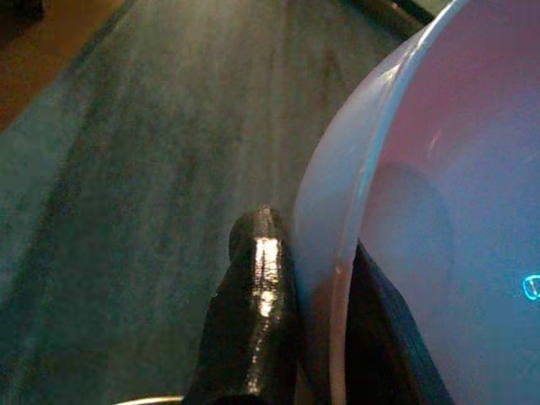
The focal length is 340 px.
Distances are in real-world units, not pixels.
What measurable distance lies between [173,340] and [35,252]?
1.78 inches

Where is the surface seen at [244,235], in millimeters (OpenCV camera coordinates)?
(-6, 9, 78)

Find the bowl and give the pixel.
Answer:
(438, 211)

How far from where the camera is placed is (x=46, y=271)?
9.3cm

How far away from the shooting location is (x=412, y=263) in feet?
0.428

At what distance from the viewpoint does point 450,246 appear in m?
0.138

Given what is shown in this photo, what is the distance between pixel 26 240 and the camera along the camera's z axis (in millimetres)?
94

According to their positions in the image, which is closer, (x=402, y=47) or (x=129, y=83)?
(x=402, y=47)

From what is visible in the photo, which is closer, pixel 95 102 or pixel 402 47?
pixel 402 47

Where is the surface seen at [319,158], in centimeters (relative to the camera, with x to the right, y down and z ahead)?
(1.2, -0.9, 8.1)

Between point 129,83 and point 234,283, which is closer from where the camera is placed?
point 234,283

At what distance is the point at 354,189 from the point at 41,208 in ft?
0.298

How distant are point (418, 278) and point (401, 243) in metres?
0.016

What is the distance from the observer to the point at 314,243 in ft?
0.220

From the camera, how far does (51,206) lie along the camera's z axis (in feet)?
0.332

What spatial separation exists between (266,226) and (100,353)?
5.7cm

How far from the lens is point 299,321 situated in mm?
68

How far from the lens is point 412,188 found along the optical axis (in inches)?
5.17
